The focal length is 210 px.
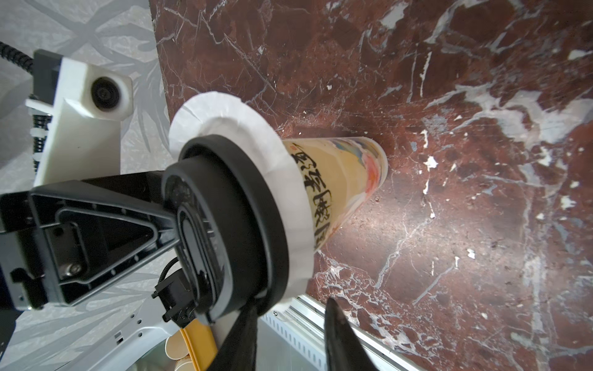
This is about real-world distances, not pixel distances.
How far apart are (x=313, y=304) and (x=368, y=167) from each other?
0.255m

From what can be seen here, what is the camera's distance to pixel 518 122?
0.148m

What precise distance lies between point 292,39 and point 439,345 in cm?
35.9

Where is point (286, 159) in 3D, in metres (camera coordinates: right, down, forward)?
(-0.002, -0.010, 0.084)

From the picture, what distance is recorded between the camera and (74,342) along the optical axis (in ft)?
1.747

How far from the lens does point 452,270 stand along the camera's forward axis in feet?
0.641

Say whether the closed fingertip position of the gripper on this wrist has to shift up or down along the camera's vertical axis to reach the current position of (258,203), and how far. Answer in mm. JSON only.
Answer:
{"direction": "up", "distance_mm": 45}

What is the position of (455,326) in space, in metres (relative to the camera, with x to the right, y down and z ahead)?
(0.163, 0.128, 0.205)

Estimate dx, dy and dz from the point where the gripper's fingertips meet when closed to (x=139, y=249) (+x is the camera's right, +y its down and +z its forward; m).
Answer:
(-0.084, -0.018, 0.019)

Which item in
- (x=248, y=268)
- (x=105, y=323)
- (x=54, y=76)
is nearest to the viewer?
(x=248, y=268)

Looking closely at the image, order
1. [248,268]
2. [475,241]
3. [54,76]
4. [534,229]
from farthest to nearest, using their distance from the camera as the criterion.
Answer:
[475,241] → [534,229] → [54,76] → [248,268]

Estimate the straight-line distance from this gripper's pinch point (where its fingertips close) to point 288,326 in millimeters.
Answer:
354

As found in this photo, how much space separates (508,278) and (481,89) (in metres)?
0.143

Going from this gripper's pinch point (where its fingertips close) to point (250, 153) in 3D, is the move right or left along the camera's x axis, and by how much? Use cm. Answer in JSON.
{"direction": "left", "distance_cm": 1.7}

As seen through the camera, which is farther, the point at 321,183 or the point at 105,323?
the point at 105,323

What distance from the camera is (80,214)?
4.68 inches

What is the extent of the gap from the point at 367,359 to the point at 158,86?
705 millimetres

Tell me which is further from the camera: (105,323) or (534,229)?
(105,323)

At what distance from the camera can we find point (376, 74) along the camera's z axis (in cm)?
20.1

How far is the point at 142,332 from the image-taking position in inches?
12.84

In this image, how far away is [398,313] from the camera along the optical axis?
242 mm

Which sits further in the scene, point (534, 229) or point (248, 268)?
point (534, 229)

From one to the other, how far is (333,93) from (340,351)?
22.4cm

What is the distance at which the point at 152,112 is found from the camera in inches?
22.43

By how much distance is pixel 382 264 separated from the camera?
0.791 feet

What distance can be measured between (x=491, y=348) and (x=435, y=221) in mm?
117

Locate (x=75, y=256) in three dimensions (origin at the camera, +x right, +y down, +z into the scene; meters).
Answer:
(-0.125, 0.038, 0.121)
